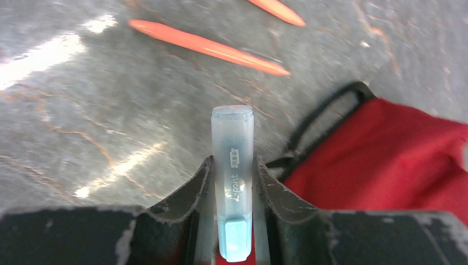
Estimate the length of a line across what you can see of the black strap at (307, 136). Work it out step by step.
True span ~ 15.4 cm
Opposite edges: (273, 168), (364, 84)
Apparent span = sqrt((364 - 273)**2 + (168 - 84)**2) = 124 px
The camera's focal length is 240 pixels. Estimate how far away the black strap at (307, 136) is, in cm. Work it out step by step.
Distance = focal length * true span / apparent span = 240 * 15.4 / 124 = 29.8 cm
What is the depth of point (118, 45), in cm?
17.0
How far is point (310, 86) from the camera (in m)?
0.260
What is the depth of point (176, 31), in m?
0.177
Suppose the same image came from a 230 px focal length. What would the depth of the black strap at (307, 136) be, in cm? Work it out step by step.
Distance = focal length * true span / apparent span = 230 * 15.4 / 124 = 28.6 cm
